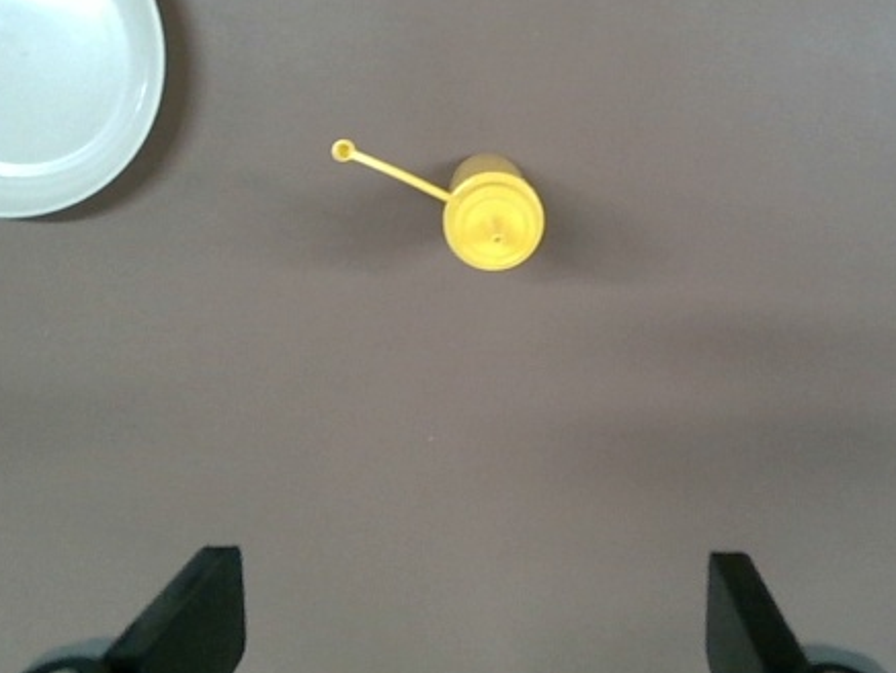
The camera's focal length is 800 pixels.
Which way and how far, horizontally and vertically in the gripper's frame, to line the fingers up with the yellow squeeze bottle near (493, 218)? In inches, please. left: 0.2 in, up: 2.5 in
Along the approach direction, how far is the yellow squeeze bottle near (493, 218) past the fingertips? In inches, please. 8.3 in
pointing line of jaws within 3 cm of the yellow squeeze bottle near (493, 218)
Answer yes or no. no
